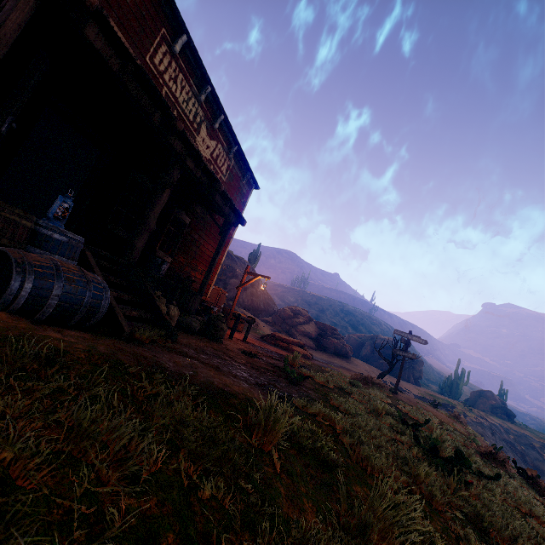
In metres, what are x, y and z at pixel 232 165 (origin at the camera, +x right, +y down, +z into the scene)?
(-1.69, -4.47, 11.40)

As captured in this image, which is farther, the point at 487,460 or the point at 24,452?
the point at 487,460

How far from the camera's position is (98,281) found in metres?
3.10

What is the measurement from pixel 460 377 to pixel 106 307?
59.5m

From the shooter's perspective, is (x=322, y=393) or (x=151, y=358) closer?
(x=151, y=358)

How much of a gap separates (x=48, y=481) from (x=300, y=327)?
2770cm

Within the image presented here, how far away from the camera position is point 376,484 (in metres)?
2.86

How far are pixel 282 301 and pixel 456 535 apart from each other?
62.9m

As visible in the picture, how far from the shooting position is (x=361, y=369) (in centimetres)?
2598

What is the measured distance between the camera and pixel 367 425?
448 centimetres

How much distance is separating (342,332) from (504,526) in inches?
2278

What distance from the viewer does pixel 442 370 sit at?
74.4m

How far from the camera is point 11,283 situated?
7.32 feet

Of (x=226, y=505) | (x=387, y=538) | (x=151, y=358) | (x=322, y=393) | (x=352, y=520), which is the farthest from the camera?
(x=322, y=393)

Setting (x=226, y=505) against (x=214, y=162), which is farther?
(x=214, y=162)

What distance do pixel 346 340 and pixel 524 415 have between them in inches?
2551

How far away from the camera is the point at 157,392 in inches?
79.7

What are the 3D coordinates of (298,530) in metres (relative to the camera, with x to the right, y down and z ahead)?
(0.14, 1.40, 1.48)

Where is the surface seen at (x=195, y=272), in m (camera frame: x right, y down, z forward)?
(-3.16, -0.02, 11.18)

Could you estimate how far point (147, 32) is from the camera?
6.38 meters

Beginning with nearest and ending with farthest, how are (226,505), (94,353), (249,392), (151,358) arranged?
(226,505)
(94,353)
(151,358)
(249,392)

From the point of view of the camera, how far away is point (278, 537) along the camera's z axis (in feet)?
4.51

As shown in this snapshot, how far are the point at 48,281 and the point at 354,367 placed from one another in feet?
84.2
